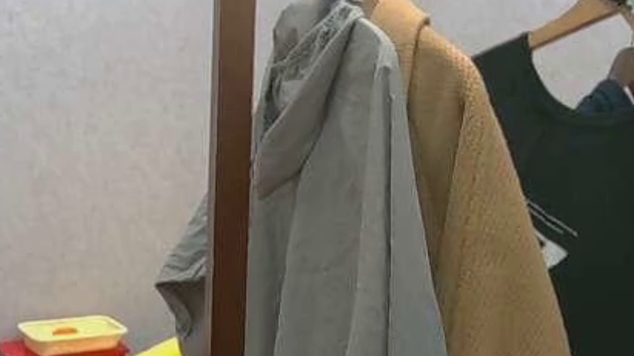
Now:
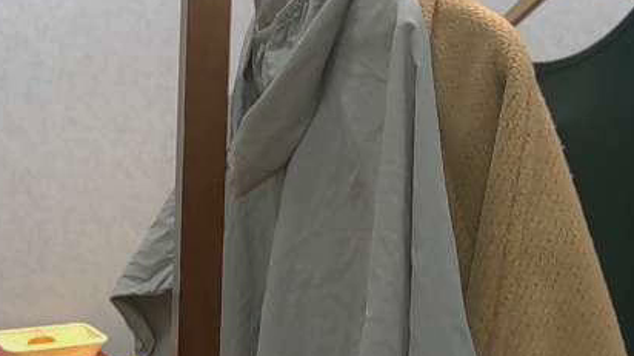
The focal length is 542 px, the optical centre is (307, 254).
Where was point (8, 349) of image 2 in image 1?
[35, 338]
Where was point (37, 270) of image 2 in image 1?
[61, 266]
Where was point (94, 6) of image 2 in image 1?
[114, 18]
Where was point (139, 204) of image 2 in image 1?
[155, 204]
